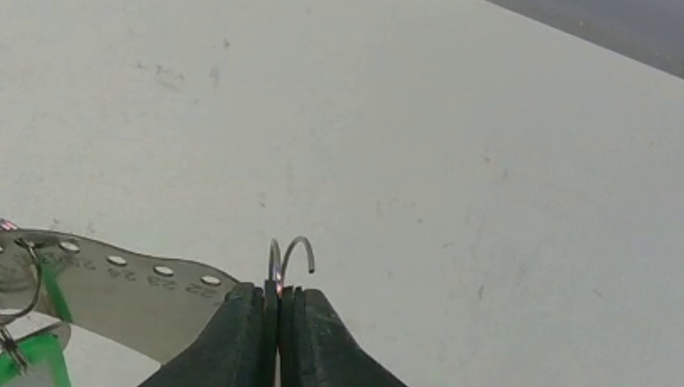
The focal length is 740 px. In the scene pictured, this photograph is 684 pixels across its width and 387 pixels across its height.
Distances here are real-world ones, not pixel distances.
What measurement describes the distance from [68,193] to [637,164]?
1.385ft

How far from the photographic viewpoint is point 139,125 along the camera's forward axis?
0.488 meters

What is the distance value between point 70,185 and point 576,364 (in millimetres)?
340

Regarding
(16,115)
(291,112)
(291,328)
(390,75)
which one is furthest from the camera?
(390,75)

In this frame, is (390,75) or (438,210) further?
(390,75)

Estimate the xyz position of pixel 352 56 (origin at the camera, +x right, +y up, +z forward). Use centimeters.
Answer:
(0.7, 10.5, 57.1)

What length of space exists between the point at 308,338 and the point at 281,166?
1.311 feet

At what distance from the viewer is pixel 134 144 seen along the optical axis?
0.479m

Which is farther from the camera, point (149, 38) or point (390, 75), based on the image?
point (390, 75)

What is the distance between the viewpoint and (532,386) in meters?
0.458

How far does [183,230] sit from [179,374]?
37.2 cm

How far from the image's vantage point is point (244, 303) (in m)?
0.125

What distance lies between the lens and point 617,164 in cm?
57.9

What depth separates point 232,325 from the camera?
112mm

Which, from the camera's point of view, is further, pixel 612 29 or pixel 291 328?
pixel 612 29

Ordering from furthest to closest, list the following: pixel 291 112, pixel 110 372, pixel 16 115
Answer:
pixel 291 112, pixel 16 115, pixel 110 372

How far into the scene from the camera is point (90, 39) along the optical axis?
1.699 ft

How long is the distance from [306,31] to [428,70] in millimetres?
100

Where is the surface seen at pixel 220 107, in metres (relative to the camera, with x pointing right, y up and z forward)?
(-0.087, 0.061, 0.514)

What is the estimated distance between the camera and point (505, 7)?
25.87 inches

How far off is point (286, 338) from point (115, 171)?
1.233ft

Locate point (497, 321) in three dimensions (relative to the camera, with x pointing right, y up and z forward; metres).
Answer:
(0.098, -0.082, 0.476)

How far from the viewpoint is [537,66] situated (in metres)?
0.616
